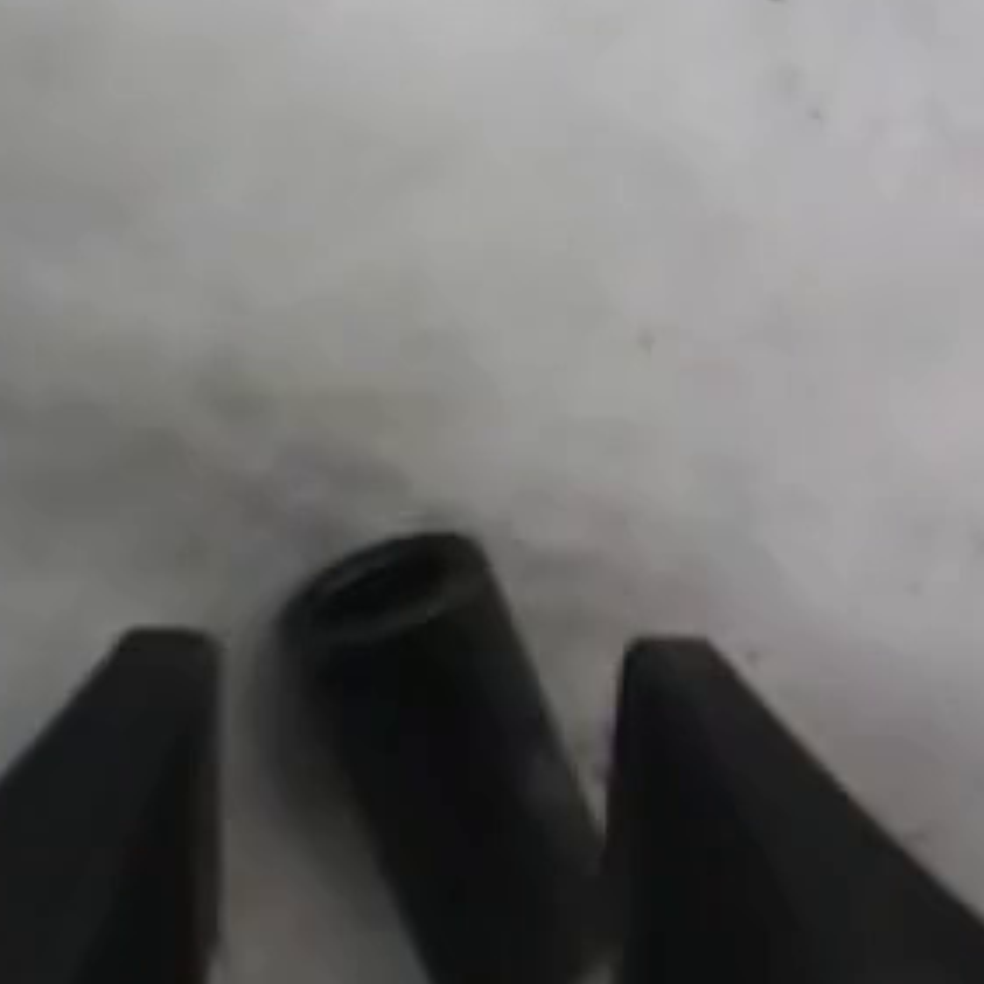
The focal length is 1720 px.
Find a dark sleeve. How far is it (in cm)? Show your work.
Position in the image: (446, 765)
Opposite edges: (356, 818), (555, 730)
Span in pixels = √((555 − 356)² + (818 − 730)²) = 218 px
True span ≈ 1.7 cm
Depth = focal length × true span / span in pixels = 1720 × 1.7 / 218 = 13.4 cm
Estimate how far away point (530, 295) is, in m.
0.154
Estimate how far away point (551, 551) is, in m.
0.156
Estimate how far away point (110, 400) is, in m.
0.137
